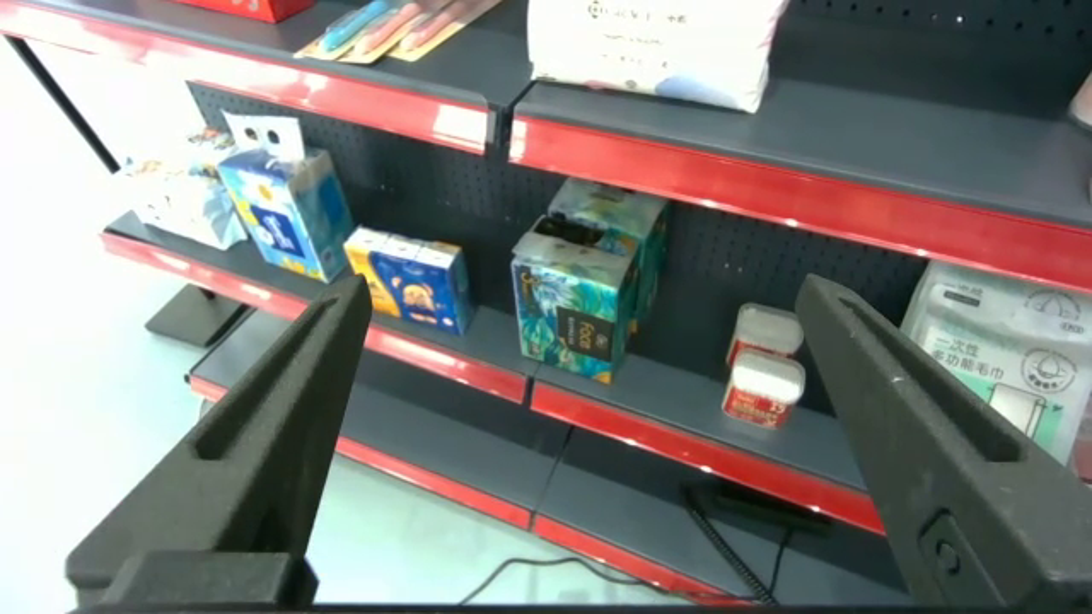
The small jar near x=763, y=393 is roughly 3.1 inches across.
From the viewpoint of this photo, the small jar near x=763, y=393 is 25.9 inches away.
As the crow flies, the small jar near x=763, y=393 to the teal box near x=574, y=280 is 10.3 inches.
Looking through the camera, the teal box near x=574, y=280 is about 24.3 inches away.
